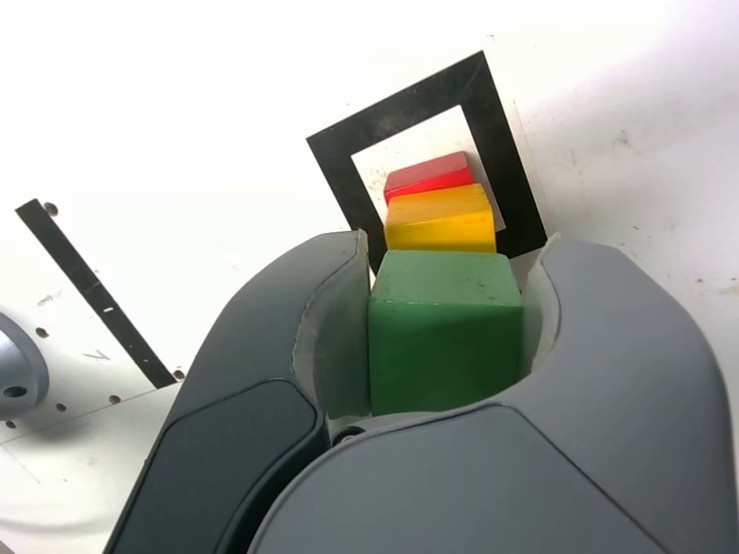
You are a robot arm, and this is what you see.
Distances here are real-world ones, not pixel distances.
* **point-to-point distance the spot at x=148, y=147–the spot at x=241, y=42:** 80 mm
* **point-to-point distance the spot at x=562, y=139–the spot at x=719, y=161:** 76 mm
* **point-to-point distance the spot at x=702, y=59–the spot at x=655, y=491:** 227 mm
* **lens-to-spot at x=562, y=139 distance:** 222 mm
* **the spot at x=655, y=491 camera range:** 51 mm
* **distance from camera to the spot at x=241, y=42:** 222 mm
